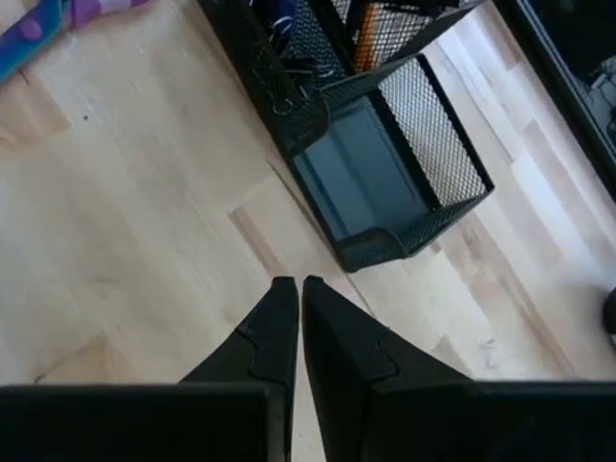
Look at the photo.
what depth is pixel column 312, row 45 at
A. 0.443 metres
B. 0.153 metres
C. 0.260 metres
C
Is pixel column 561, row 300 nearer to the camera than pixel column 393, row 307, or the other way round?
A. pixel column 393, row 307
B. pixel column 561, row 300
A
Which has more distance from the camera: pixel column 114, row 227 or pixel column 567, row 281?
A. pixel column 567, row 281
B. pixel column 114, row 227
A
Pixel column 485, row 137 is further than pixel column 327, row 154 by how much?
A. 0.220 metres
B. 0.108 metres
B
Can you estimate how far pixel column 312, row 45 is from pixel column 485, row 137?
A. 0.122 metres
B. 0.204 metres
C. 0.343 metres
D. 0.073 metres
B
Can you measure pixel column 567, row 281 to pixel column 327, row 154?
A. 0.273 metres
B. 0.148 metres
A
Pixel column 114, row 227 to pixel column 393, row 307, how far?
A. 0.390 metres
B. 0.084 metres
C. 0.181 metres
C
